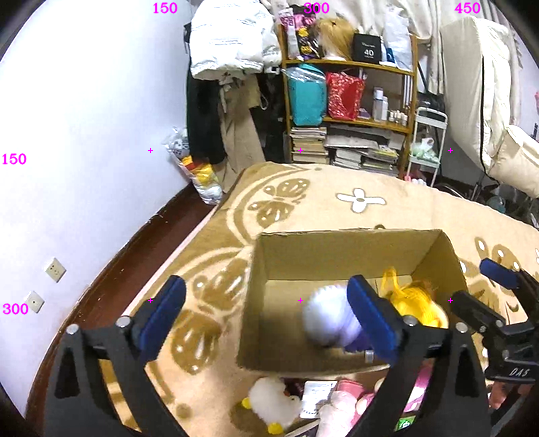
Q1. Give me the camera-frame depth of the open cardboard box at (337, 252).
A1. 0.240 m

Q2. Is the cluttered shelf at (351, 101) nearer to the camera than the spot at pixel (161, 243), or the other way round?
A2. the cluttered shelf at (351, 101)

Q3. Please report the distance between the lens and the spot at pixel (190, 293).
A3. 0.306 m

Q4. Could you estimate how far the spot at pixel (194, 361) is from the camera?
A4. 0.224 m

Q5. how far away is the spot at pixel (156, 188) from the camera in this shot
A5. 1.042 m

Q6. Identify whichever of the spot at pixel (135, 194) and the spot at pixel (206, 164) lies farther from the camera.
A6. the spot at pixel (206, 164)

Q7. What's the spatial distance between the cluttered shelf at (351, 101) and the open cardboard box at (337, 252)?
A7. 0.967 m

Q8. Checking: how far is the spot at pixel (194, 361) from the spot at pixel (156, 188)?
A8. 1.038 m

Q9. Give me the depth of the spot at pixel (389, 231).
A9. 0.209 m

